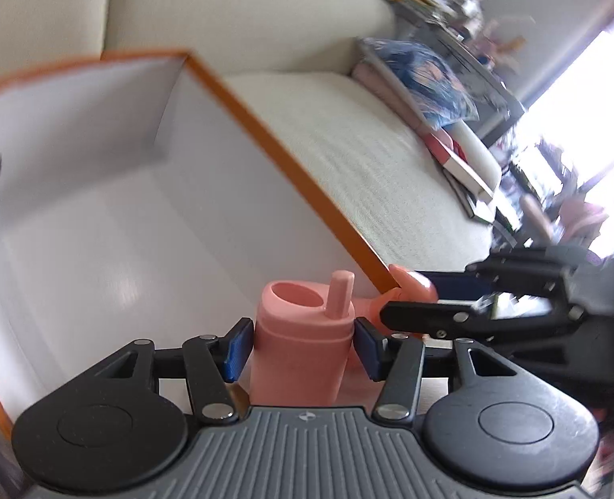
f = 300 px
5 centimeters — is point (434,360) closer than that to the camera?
no
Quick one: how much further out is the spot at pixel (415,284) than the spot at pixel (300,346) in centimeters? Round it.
Looks like 5 centimeters.
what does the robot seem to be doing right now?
it seems to be gripping a pink object at the white container, either picking it up or putting it in.
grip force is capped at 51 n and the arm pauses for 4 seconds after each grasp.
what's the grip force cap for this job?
the grip force is capped at 51 n.
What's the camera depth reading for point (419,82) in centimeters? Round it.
63 centimeters or so.
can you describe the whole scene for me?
a black gripper with dark blue fingertips is holding a smooth pink object by an open white container with an orange-brown rim. another black gripper reaches in from the right, near the container's edge. behind them is a cream padded surface, with a blurry pile of assorted things toward the upper right.
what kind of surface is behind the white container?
it looks like a cream, padded surface, like a sofa or cushioned seat.
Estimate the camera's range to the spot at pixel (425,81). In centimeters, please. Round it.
The spot at pixel (425,81) sits about 63 centimeters away.
